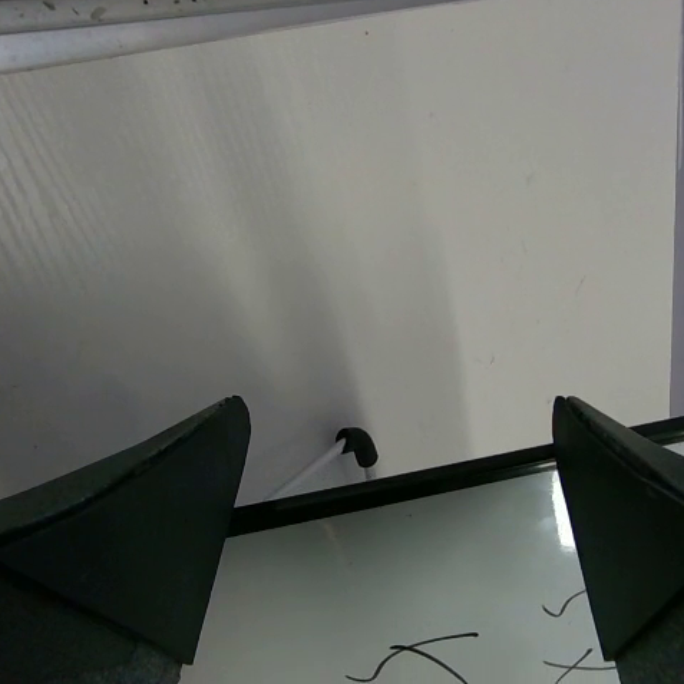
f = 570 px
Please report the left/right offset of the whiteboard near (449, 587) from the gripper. Around 0.014 metres to the right.
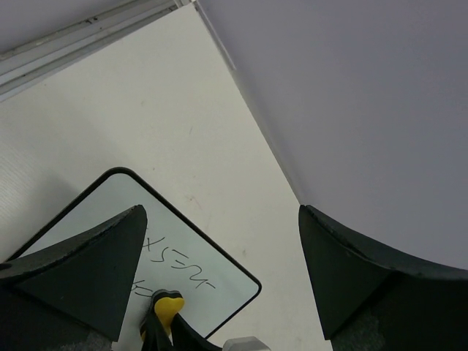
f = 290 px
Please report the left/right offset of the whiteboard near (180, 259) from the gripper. Around 0.061 metres to the left.
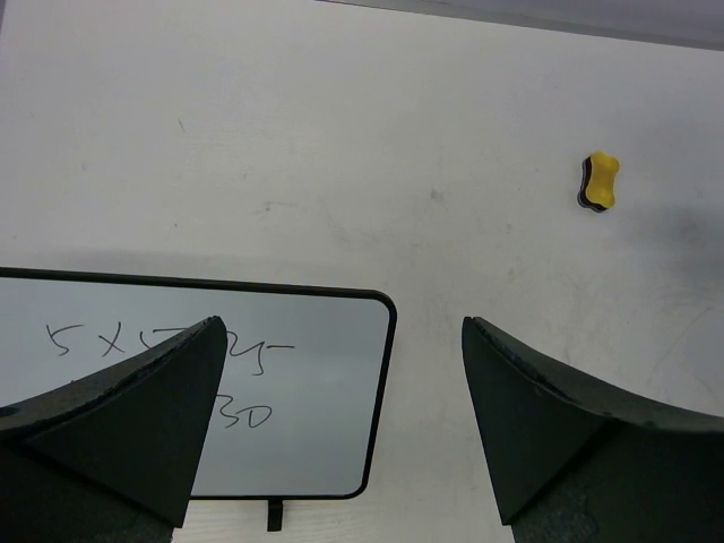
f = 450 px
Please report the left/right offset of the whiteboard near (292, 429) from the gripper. Around 0.050 metres to the left.
